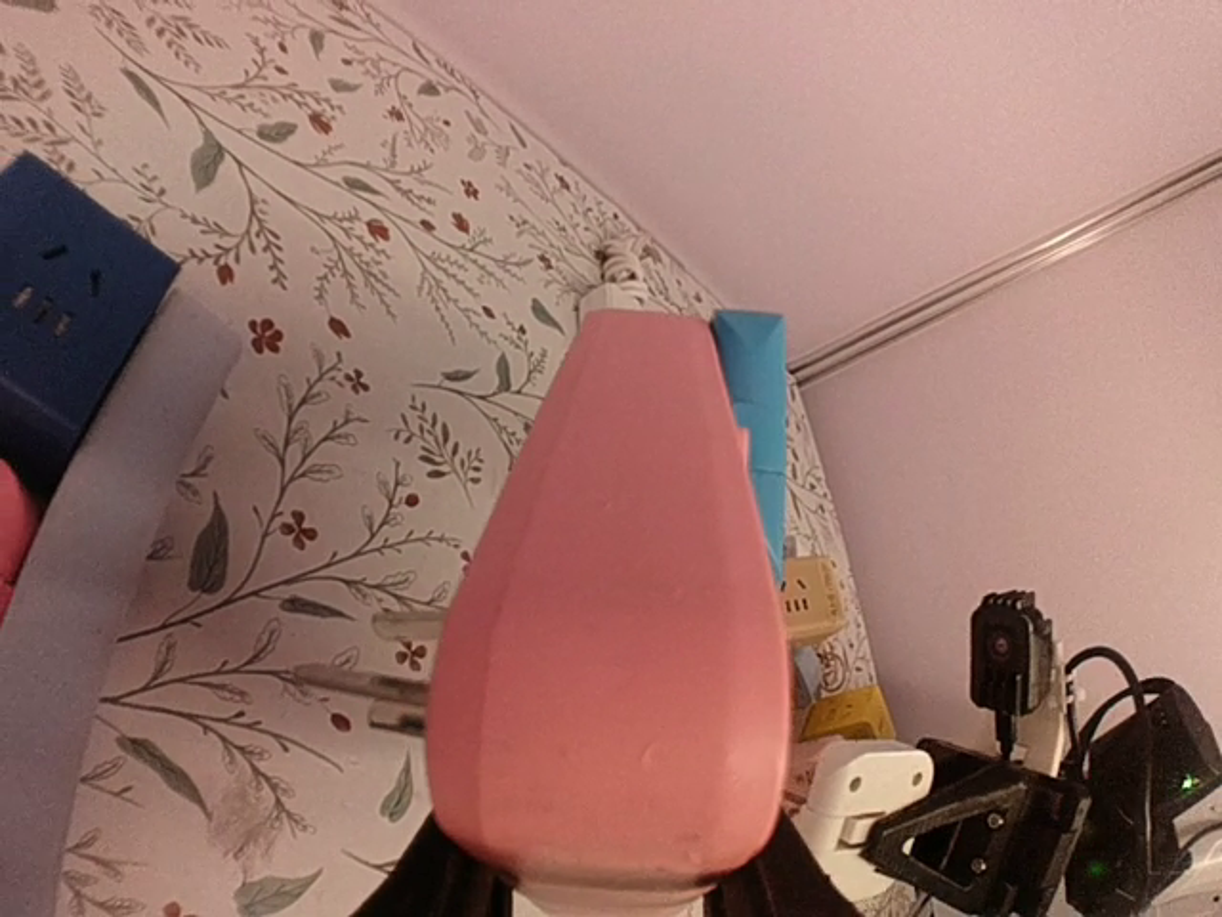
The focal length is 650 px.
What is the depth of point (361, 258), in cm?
29.3
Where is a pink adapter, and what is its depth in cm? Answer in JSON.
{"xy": [608, 702], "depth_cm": 5.8}
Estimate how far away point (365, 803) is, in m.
0.187
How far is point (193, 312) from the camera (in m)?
0.150
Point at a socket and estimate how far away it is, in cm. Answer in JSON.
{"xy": [83, 281], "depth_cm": 11.8}
